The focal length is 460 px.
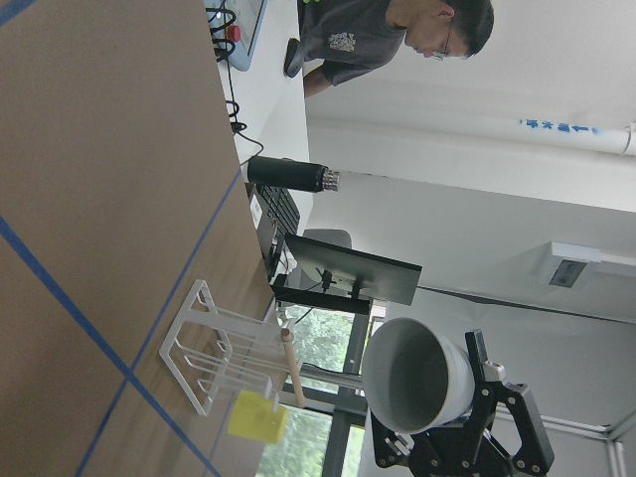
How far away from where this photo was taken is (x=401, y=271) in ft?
3.37

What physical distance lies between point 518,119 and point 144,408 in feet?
7.68

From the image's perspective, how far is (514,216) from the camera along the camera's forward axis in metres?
2.38

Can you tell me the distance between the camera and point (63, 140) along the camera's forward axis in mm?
417

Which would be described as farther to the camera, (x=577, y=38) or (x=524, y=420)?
(x=577, y=38)

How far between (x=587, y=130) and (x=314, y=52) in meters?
1.51

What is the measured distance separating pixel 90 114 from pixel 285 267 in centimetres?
114.0

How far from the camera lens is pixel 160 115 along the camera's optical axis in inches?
21.99

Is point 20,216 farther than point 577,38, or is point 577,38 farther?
point 577,38

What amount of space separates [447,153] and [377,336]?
225.4 cm

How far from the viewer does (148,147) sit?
0.54 meters

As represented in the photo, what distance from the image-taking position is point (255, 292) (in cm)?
101.8

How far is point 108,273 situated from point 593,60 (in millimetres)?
2674

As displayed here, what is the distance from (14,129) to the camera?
1.198ft

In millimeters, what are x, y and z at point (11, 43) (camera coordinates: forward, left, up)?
(350, 234, 151)

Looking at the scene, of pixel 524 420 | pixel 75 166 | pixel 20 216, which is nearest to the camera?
pixel 524 420

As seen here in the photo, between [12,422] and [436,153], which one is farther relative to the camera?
[436,153]

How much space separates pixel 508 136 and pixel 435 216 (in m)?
0.56

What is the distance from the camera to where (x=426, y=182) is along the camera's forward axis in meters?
2.37

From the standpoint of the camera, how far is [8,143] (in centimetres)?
36.2

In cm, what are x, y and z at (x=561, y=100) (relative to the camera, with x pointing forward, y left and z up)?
(257.6, -136.0, 78.4)

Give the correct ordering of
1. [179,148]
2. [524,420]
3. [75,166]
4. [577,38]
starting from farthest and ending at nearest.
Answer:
[577,38], [179,148], [75,166], [524,420]

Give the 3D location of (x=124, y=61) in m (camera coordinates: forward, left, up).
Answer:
(0.479, 0.201, 0.187)
